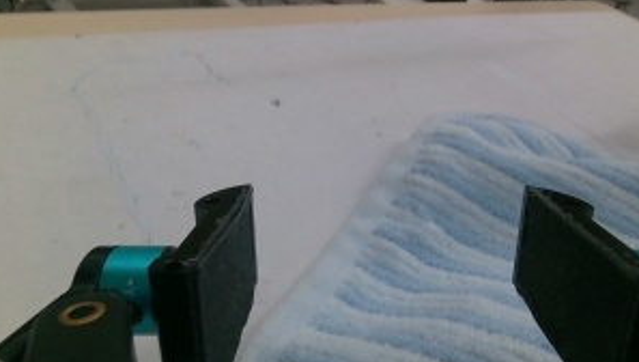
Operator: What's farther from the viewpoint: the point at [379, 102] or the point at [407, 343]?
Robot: point at [379, 102]
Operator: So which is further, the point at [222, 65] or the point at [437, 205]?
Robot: point at [222, 65]
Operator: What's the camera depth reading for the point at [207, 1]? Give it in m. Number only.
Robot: 1.960
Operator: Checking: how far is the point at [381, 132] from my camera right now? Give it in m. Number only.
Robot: 0.257
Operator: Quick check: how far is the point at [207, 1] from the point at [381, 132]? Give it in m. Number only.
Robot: 1.908
